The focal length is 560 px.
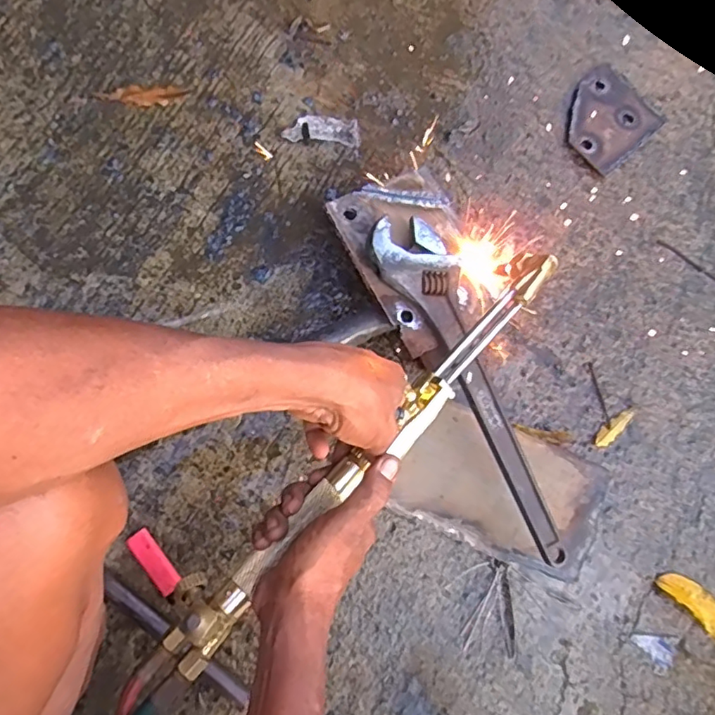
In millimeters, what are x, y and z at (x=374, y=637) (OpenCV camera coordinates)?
(17, 279, 561)

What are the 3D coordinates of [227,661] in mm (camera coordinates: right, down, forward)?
(-125, 292, 541)

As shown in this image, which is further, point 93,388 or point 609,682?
point 609,682

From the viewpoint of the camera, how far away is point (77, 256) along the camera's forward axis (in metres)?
0.615

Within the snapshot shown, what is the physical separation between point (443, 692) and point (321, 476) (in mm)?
277

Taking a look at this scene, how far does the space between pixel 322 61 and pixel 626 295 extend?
0.465 m

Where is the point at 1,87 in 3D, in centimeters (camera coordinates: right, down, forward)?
(-40.7, -30.8, 64.3)

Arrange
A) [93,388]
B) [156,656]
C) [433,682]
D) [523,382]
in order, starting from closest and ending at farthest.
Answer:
1. [93,388]
2. [156,656]
3. [433,682]
4. [523,382]

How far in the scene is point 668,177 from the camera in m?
0.700

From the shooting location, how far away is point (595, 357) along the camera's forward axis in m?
0.648

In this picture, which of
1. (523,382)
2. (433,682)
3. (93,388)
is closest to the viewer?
(93,388)

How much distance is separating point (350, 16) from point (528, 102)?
24.7 cm

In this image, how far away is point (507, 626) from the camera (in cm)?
57.4

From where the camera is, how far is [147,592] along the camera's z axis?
0.547 metres

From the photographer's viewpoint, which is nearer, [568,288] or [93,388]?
[93,388]

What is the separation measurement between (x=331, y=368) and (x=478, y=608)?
372 mm

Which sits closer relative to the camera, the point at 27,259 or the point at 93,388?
the point at 93,388

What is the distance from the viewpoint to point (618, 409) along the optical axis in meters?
0.636

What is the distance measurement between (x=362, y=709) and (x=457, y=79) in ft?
2.353

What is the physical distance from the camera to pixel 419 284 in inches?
22.14

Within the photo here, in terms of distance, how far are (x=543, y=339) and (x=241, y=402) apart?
0.440 m

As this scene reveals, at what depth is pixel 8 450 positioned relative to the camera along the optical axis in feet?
0.729

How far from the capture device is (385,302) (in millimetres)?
575
